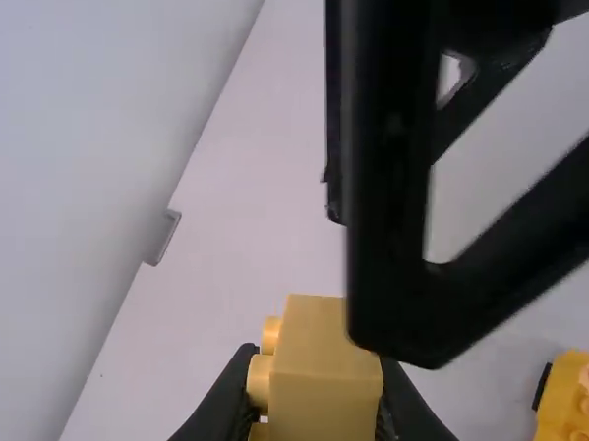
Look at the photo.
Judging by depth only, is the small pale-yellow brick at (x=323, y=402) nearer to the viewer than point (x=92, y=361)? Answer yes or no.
yes
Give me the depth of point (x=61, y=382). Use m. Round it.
0.42 m
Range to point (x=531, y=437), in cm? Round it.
20 cm
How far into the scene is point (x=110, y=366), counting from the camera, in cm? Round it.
40 cm
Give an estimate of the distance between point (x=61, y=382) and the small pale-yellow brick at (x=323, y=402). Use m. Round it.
0.46 m
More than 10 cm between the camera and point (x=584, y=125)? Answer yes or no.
yes
